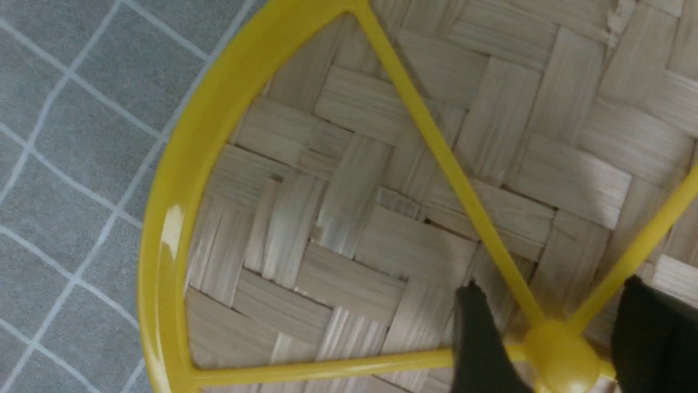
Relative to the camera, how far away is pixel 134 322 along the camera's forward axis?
0.236 meters

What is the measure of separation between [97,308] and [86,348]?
21 millimetres

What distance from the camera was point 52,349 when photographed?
9.49 inches

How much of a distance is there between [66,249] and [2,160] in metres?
0.051

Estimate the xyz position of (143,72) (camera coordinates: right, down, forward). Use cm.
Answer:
(-9.9, -6.1, 22.7)

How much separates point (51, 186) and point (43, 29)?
0.072 metres

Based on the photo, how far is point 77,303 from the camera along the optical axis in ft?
0.782

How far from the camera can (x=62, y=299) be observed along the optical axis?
0.783 feet

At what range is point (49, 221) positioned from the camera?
23.6 cm

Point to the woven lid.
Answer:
(349,218)

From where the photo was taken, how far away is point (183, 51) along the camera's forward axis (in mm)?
224

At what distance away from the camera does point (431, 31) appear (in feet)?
0.623

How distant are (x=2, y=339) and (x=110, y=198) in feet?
0.296

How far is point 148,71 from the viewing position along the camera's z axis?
8.92 inches

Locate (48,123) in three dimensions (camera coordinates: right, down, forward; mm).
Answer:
(-145, -38, 232)
